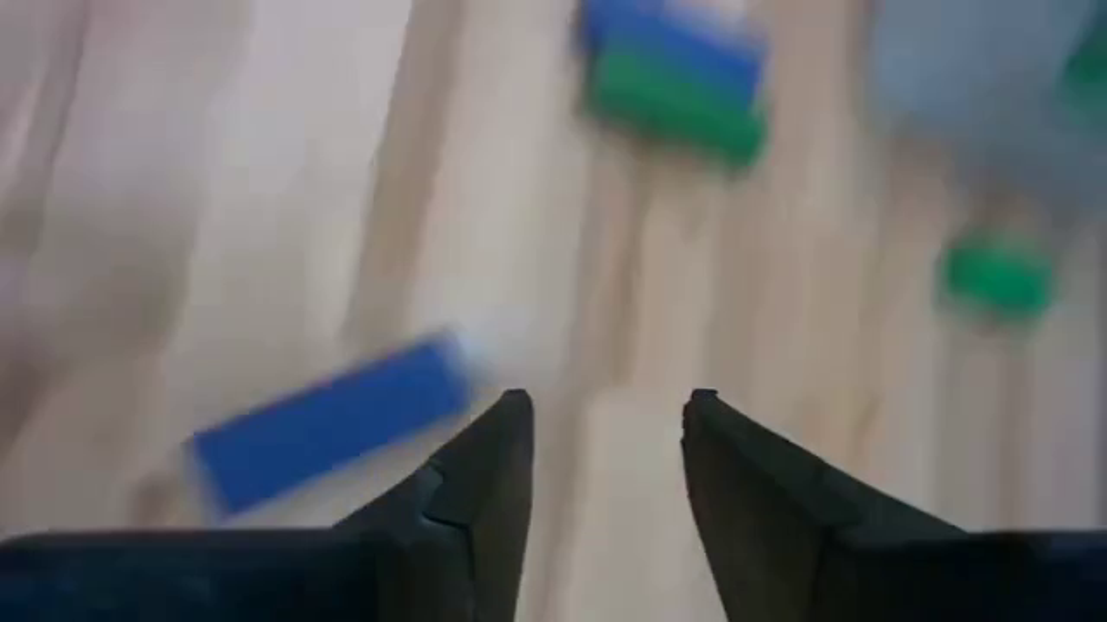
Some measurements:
- width (the blue block near column 329, row 424): 2.5cm
